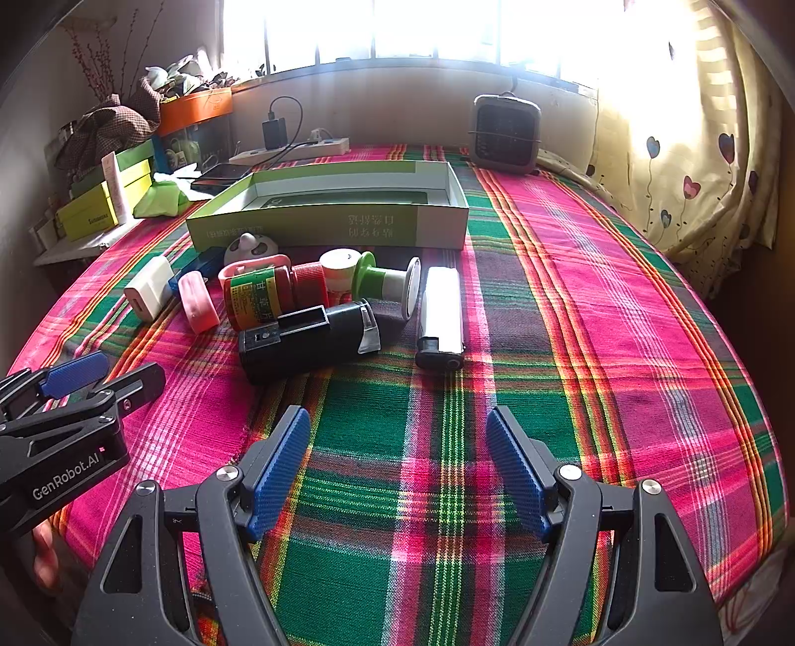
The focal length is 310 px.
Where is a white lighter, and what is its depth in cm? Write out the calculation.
Position in the image: (441, 318)
Opposite edges: (419, 318), (462, 319)
Size in the image = sqrt((462 - 419)**2 + (319 - 318)**2) = 43 px
Real size ~ 2.2 cm
Depth = focal length * real size / size in the image = 310 * 2.2 / 43 = 15.9 cm
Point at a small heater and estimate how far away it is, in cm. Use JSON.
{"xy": [505, 132], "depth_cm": 38.5}
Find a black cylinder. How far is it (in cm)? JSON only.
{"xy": [307, 341], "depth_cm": 13.1}
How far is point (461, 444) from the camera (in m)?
0.115
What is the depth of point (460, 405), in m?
0.128
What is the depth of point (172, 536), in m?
0.052
